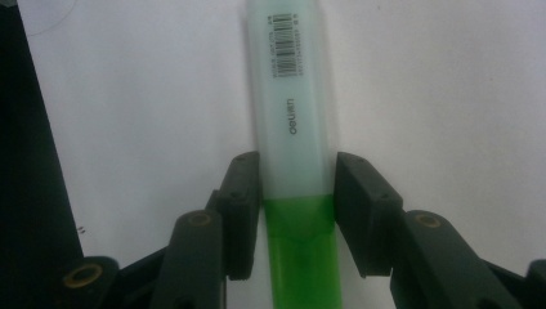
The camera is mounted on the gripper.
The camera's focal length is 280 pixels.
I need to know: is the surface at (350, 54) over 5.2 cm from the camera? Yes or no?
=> Yes
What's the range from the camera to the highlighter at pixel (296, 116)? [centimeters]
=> About 9.6 cm
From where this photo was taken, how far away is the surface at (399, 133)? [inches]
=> About 4.4 in
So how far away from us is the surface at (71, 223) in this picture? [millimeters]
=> About 111 mm
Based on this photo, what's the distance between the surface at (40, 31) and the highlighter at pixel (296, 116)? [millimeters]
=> About 115 mm
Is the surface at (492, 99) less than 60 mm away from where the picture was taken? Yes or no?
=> No
